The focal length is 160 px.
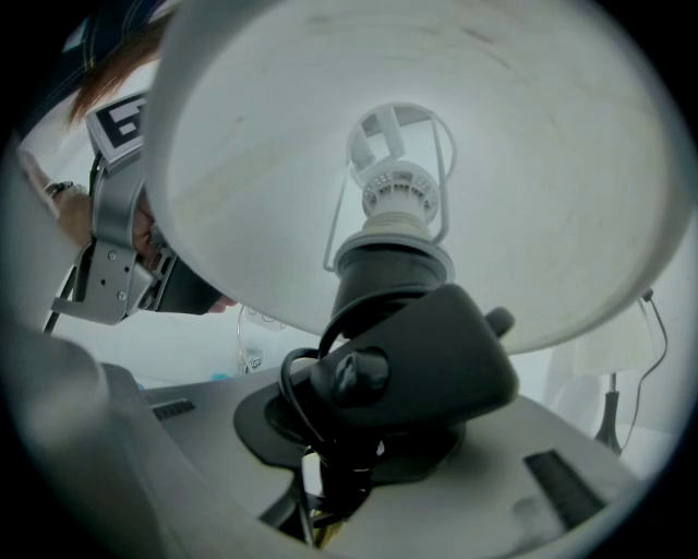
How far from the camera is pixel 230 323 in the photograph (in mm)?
475

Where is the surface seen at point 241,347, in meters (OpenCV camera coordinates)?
(-0.374, 0.238, 0.485)

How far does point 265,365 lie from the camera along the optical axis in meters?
0.551

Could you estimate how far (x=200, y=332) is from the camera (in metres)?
0.386

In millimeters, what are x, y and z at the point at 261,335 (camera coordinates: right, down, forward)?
(-335, 214, 560)

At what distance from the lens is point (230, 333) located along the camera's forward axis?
47.1cm

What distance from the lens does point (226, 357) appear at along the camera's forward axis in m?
0.445

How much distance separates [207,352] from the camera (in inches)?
15.59

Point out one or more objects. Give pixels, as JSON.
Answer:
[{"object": "black cord", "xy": [290, 389]}]

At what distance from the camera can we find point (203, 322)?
1.307 ft

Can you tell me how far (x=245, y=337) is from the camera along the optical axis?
50.9 cm
